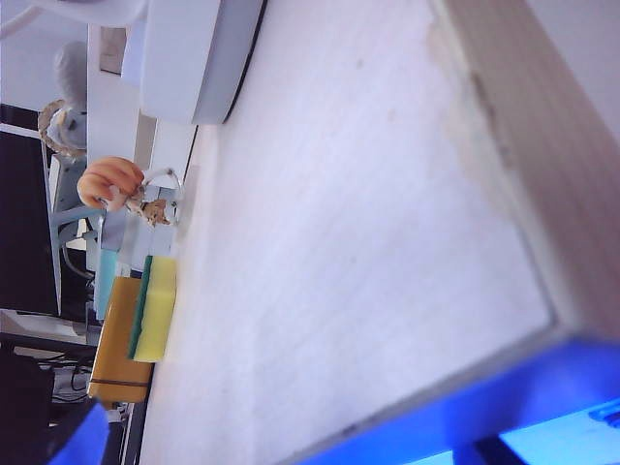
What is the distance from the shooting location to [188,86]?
0.23 metres

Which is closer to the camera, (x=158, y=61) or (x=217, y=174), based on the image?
(x=158, y=61)

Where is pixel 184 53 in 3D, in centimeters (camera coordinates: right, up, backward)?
(-6.4, 8.7, -21.6)

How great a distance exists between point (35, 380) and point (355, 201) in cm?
178.3

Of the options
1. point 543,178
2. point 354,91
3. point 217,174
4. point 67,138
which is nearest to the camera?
point 543,178

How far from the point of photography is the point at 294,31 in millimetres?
147

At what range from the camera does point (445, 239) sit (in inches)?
2.06

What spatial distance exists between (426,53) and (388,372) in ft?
0.15

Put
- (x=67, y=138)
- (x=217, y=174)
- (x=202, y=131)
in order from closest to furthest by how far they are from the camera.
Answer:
(x=217, y=174)
(x=202, y=131)
(x=67, y=138)

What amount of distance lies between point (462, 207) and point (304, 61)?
0.299 ft

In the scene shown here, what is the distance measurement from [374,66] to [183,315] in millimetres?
274

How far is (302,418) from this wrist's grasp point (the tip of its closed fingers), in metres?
0.01

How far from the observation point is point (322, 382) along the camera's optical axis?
0.08 metres

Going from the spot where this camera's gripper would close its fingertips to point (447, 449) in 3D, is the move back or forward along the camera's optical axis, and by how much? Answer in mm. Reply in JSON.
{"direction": "back", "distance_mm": 20}

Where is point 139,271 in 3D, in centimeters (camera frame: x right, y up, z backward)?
(-26.4, -6.1, -66.5)

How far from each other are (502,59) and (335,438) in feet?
0.20

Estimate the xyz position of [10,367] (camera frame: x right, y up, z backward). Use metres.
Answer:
(-0.955, -0.427, -1.378)

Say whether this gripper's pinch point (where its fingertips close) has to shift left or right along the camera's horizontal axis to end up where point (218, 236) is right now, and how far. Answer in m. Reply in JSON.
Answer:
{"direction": "left", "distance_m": 0.041}

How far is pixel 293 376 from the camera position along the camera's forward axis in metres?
0.09

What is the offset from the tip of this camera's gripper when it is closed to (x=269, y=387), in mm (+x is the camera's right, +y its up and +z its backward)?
(-2, 0, -9)

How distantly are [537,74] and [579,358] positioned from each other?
1.44 inches

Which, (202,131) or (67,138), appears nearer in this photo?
(202,131)

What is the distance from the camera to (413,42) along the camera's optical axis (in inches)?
2.68

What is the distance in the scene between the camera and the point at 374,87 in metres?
0.08

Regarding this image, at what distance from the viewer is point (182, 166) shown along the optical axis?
1.974 ft

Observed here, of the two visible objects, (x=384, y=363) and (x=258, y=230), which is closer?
(x=384, y=363)

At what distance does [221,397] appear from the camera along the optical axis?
0.15 m
